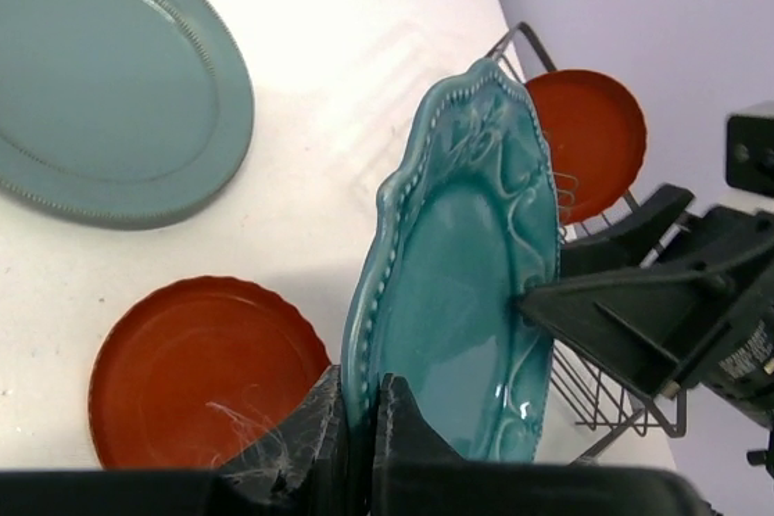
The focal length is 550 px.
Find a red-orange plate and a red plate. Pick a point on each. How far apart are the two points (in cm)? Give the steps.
Red-orange plate: at (591, 121), depth ≈ 56.0 cm
Red plate: at (212, 358), depth ≈ 37.5 cm
Gap across the image ≈ 40.5 cm
Depth gap = 56.0 - 37.5 = 18.5 cm
Straight-line distance = √(gap across the image² + depth gap²) = √(40.5² + 18.5²) = 44.5 cm
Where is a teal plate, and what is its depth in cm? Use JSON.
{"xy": [99, 100], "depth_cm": 35.6}
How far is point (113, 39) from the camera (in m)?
0.370
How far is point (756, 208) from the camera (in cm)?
26.8
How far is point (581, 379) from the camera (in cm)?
65.9
